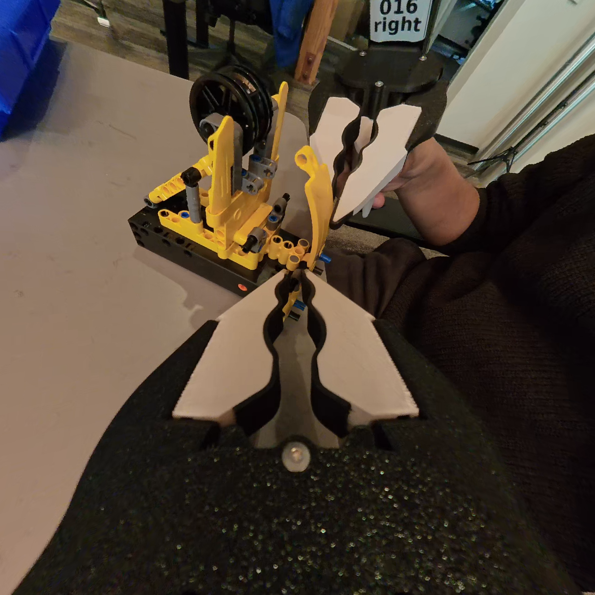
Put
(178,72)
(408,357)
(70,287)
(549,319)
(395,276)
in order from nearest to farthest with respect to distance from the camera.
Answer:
(408,357)
(70,287)
(549,319)
(395,276)
(178,72)

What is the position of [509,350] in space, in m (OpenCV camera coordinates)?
(0.190, 0.047, 0.223)

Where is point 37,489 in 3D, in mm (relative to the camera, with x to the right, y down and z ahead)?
(-115, 85, 110)

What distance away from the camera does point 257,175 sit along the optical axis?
5.50 inches

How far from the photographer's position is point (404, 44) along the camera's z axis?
184 mm

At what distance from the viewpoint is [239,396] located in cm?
6.8

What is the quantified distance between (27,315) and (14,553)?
10.8 centimetres

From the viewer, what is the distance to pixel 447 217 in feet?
1.095

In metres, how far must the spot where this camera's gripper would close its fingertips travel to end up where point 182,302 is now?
0.083

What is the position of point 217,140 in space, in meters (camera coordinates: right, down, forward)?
(-0.030, -0.059, 0.093)

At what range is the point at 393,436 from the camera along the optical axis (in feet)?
0.194

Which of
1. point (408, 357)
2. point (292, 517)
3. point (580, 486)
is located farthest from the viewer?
point (580, 486)

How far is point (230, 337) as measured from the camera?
0.087 m

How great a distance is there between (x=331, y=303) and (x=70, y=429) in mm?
142

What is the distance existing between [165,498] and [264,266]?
0.448ft

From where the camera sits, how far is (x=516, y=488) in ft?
0.643

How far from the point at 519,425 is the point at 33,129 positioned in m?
0.461

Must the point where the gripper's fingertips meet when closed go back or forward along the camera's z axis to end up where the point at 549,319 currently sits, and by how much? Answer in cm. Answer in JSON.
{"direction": "forward", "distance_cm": 6.1}

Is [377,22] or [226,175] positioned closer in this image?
[226,175]

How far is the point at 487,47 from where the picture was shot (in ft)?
6.290

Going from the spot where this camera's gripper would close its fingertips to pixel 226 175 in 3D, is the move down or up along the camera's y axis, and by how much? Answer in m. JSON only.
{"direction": "up", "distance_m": 0.040}

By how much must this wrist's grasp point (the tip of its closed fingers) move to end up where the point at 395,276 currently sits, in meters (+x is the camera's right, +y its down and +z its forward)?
(0.148, -0.017, 0.224)

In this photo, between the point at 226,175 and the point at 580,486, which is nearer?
the point at 226,175

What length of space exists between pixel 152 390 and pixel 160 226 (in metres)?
0.131

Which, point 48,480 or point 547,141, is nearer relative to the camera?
point 48,480

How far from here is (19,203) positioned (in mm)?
169

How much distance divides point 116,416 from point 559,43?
3255 millimetres
